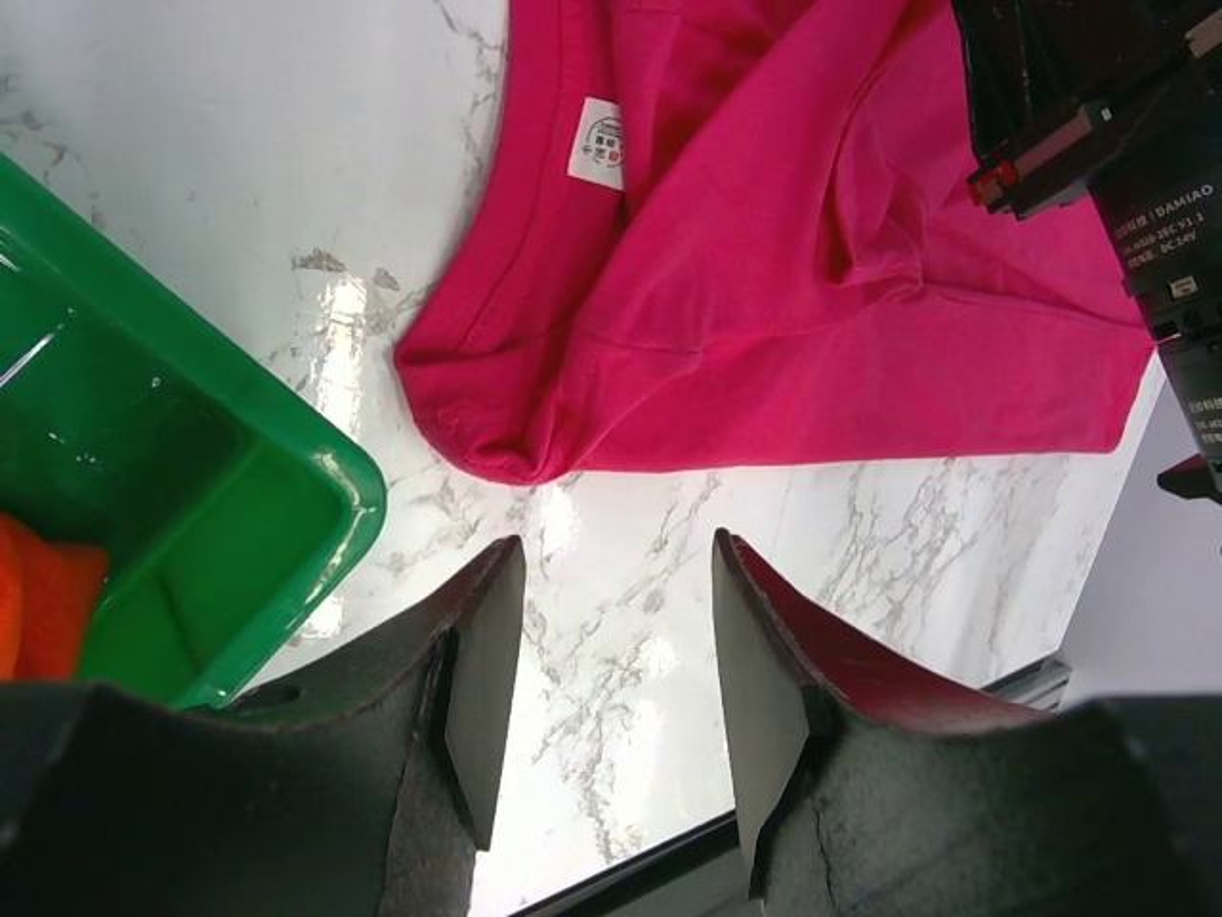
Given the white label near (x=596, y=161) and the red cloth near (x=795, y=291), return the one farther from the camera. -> The red cloth, I'd say.
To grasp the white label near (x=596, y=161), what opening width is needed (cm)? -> Around 1.7 cm across.
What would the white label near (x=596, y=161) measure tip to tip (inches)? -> My estimate is 1.0 in.
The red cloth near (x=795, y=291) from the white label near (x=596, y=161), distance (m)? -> Around 0.109 m.
